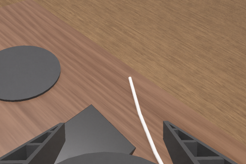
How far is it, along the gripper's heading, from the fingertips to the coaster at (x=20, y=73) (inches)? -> About 4.9 in.
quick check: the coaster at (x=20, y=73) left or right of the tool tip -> Left.
